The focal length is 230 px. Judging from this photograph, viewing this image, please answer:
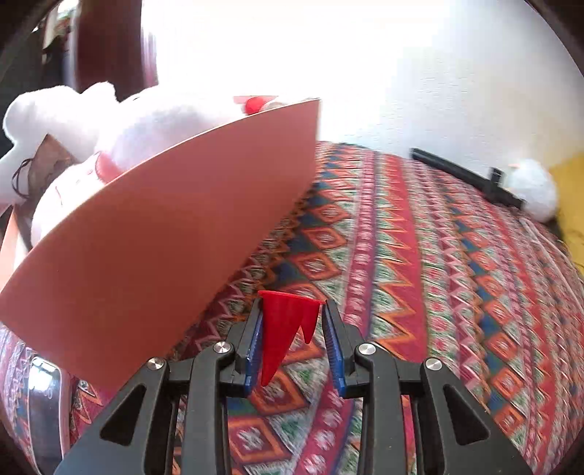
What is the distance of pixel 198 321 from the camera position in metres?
0.140

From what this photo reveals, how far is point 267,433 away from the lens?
0.089m

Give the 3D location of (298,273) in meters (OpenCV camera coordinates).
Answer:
(0.006, 0.021, 0.172)

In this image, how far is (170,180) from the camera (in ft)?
0.322

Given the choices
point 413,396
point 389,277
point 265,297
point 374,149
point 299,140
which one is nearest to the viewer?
point 413,396

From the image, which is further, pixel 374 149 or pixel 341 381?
pixel 374 149

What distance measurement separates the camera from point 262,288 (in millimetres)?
161

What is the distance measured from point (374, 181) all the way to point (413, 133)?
0.297m

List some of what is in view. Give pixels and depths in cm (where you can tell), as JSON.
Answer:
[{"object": "white plush rabbit", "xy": [91, 124]}, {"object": "orange-brown cardboard box", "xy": [164, 237], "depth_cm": 10.5}, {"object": "patterned bedspread", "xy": [420, 274], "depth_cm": 17.1}]

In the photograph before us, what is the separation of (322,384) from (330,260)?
3.90 inches

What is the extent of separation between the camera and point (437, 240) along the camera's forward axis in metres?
0.204

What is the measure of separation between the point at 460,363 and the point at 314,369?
0.108 m

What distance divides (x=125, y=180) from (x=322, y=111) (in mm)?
547

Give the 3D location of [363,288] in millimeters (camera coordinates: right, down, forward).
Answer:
(55, 31, 162)

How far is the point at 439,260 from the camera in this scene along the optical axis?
0.184 m

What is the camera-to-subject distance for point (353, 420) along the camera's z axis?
0.308ft

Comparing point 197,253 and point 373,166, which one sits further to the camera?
point 373,166

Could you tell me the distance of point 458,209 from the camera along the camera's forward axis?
10.14 inches
